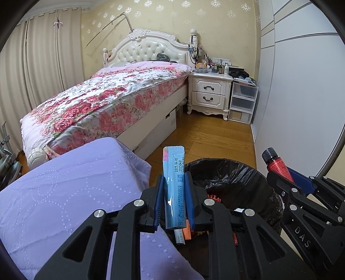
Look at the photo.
Which is the far one, the point at column 119, row 61 or the black-lined trash bin at column 233, row 175? Answer in a sentence.
My answer is the point at column 119, row 61.
I'm trying to tell which is farther from the camera, the purple quilted cover at column 65, row 189 or the floral quilt at column 108, row 101. Answer in a sentence.
That's the floral quilt.
For the white nightstand at column 209, row 95 and the light blue sachet packet at column 174, row 185, which is farther from the camera? Answer in a sentence.
The white nightstand is farther.
Can you tell me which is farther away, the point at column 191, row 101 or the point at column 207, row 209? Answer in a sentence.
The point at column 191, row 101 is more distant.
Give me the depth of the point at column 242, row 101. Tell me briefly.
About 1406 millimeters.
Need depth of the point at column 174, row 33 from the camera. Answer in a sentence.
I'd estimate 1450 millimeters.
I'd like the distance from the camera to the point at column 275, row 205. Answer in a sentence.
Its depth is about 200 millimeters.
